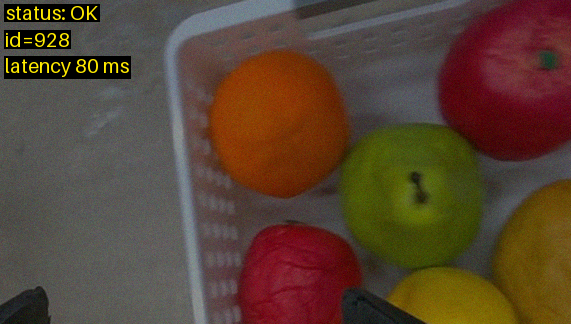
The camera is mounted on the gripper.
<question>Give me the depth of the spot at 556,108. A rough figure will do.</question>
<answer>Approx. 251 mm.</answer>
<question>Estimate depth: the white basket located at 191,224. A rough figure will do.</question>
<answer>Approx. 251 mm.</answer>
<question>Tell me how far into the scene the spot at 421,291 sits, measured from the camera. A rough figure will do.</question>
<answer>Approx. 261 mm.</answer>
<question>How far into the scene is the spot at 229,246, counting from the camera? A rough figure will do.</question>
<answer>Approx. 294 mm.</answer>
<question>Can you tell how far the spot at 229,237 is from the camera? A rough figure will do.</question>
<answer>Approx. 297 mm.</answer>
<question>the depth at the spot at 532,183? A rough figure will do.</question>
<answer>Approx. 309 mm.</answer>
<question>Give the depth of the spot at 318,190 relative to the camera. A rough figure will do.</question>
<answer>Approx. 326 mm.</answer>
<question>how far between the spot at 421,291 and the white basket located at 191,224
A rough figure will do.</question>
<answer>Approx. 112 mm.</answer>
